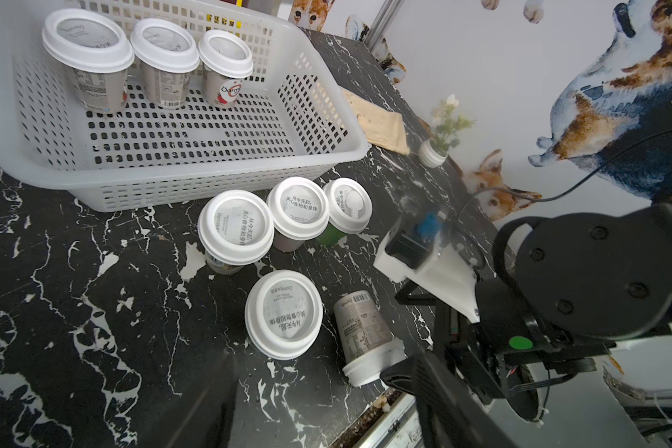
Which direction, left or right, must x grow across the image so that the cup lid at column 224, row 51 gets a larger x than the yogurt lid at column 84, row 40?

Right.

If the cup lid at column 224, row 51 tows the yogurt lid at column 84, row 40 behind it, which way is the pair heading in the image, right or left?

Right.

